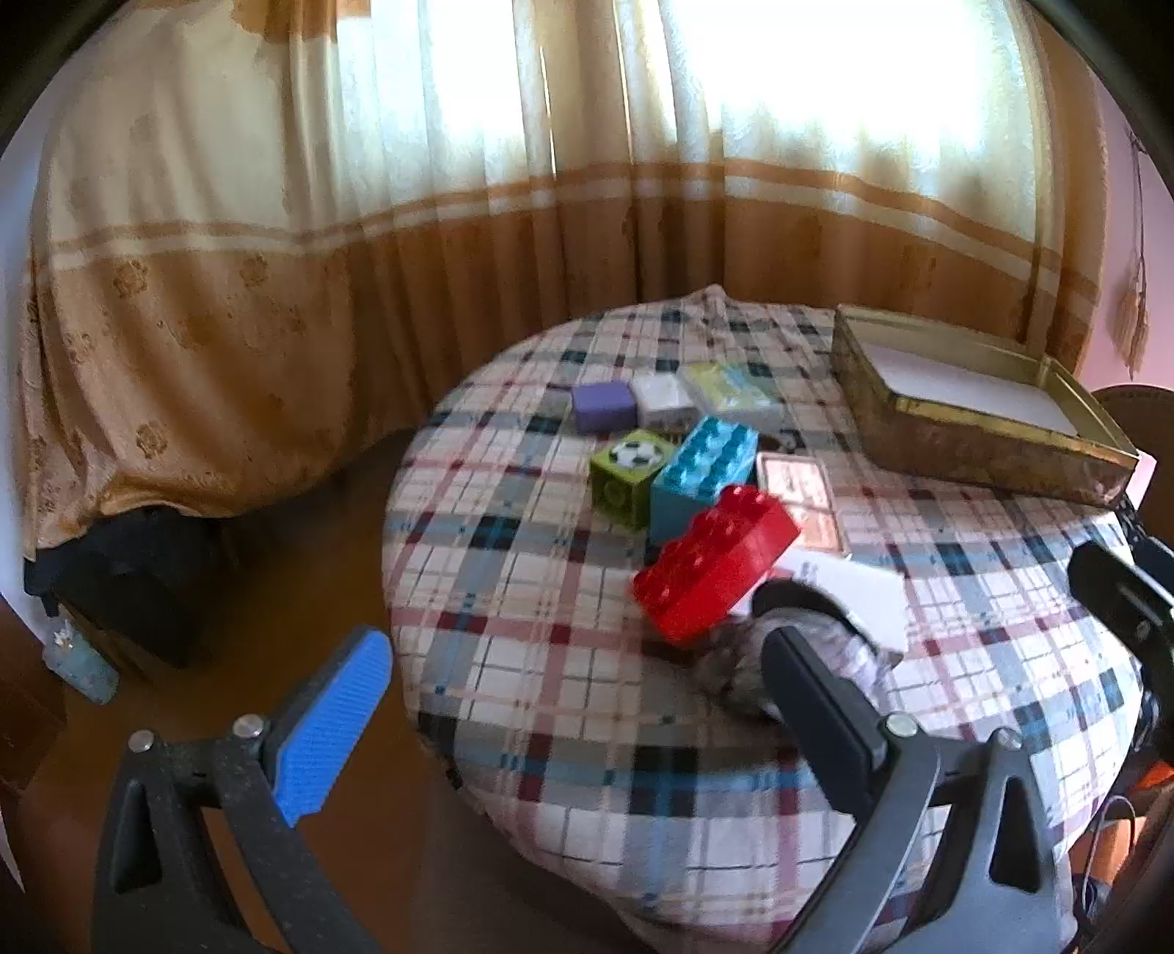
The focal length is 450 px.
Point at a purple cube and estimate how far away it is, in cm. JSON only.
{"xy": [602, 406], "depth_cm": 28.3}
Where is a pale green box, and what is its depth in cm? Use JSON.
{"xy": [734, 388], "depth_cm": 27.4}
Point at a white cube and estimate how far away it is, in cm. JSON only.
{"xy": [664, 400], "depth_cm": 27.9}
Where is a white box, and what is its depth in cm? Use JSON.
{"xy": [858, 591], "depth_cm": 14.7}
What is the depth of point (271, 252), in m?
0.751
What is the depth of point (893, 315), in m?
0.325
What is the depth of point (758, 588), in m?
0.141
